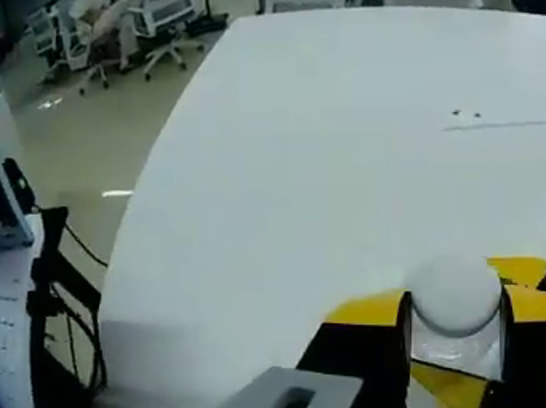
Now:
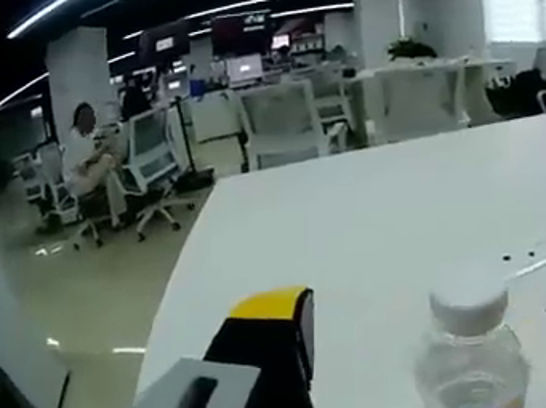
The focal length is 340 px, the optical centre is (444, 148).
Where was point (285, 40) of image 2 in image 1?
out of view
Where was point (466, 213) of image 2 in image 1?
[439, 74]
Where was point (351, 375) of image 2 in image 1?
[309, 169]
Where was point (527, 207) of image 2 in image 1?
[492, 82]
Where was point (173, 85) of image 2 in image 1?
out of view
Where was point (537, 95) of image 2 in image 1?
out of view
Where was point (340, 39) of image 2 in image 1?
out of view
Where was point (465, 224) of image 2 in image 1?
[434, 82]
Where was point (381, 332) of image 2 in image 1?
[341, 143]
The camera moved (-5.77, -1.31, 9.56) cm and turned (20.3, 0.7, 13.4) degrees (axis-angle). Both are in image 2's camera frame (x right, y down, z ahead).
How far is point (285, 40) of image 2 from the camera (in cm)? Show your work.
Same point in image 1: out of view, so can't triangulate
Depth by eye ≈ 527.9 cm
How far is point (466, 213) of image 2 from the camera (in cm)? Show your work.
Same point in image 1: (439, 74)
Lens distortion: small
Corrected for the turn = (439, 74) rotated by (-20.3, -0.7, -13.4) degrees = (432, 198)
Shift in x = 432 - 466 = -34 px
Pixels from centre = 432 - 444 = -12 px
Depth = (focal length * move right - pixels from centre * move ahead) / shift = (340 * (-5.77) - (-12) * 9.56) / (-34) = (-1961.8 - (-114.72)) / (-34) = -1847.08 / (-34) = 54.3 cm
